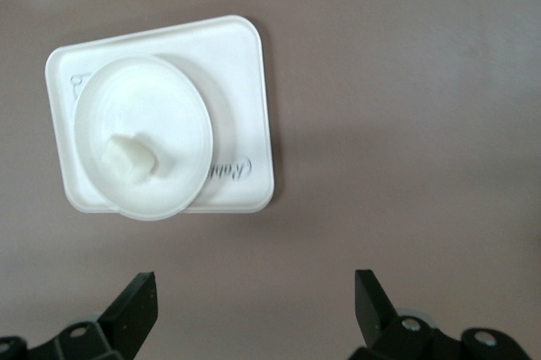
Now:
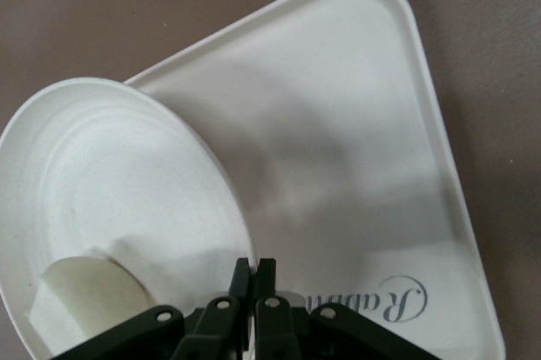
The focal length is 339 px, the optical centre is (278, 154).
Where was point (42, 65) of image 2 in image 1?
[54, 15]
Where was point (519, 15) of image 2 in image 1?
[296, 51]
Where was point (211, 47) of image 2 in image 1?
[169, 33]
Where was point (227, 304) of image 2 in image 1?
on the gripper
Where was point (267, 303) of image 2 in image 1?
on the gripper
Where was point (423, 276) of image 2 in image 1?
[250, 157]
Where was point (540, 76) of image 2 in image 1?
[300, 76]
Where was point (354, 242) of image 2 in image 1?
[223, 140]
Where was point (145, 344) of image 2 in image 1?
on the gripper
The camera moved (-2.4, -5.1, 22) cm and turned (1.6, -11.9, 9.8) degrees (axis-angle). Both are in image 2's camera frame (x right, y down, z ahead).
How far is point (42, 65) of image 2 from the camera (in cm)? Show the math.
In image 1: (54, 15)
Lens distortion: small
With the camera's turn undone = (54, 15) rotated by (-1.6, 11.9, -9.8) degrees = (129, 70)
Parallax in x = 129 − 42 = 87 px
Pixels from centre = 129 − 278 = -149 px
Depth = (focal length × move right − pixels from centre × move ahead) ÷ parallax = (339 × (-2.4) − (-149) × 22) ÷ 87 = (-813.6 − (-3278)) ÷ 87 = 2464.4 ÷ 87 = 28.3 cm
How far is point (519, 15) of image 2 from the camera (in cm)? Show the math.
In image 1: (296, 51)
Lens distortion: small
With the camera's turn undone = (296, 51) rotated by (-1.6, 11.9, -9.8) degrees = (350, 51)
Parallax in x = 350 − 519 = -169 px
Pixels from centre = 350 − 278 = 72 px
Depth = (focal length × move right − pixels from centre × move ahead) ÷ parallax = (339 × (-2.4) − 72 × 22) ÷ (-169) = (-813.6 − 1584) ÷ (-169) = -2397.6 ÷ (-169) = 14.2 cm
